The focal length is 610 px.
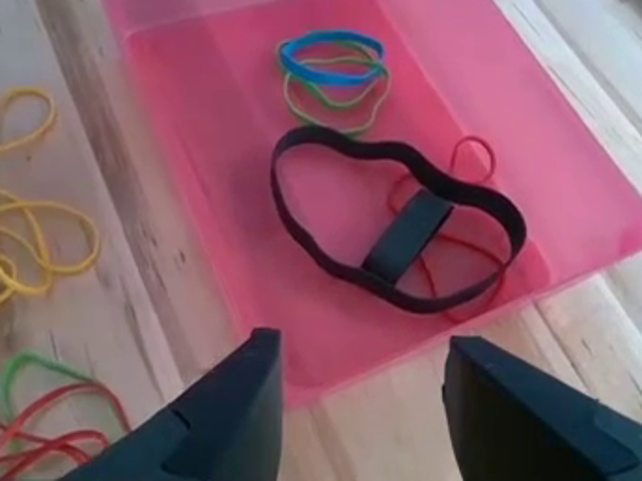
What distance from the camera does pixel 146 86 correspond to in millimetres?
333

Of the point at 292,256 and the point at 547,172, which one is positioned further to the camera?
the point at 547,172

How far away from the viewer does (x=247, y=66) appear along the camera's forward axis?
351 mm

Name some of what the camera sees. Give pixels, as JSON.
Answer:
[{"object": "black band", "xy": [396, 217]}]

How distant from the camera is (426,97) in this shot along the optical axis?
1.182 feet

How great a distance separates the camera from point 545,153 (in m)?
0.317

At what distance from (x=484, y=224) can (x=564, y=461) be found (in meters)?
0.268

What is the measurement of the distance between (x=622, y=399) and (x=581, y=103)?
0.187 metres

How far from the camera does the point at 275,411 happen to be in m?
0.092

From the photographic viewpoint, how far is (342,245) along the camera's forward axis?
0.307 meters

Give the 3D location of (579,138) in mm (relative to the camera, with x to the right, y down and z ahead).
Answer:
(122, -48, 286)

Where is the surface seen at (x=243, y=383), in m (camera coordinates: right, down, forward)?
(-0.011, 0.020, 0.083)

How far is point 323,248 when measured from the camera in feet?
0.998

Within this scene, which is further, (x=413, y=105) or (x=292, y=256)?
(x=413, y=105)

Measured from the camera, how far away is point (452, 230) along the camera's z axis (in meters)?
0.320

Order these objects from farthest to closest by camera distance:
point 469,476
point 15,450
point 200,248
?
point 200,248
point 15,450
point 469,476

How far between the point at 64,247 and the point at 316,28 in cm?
19.9

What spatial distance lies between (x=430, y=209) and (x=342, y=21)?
145mm
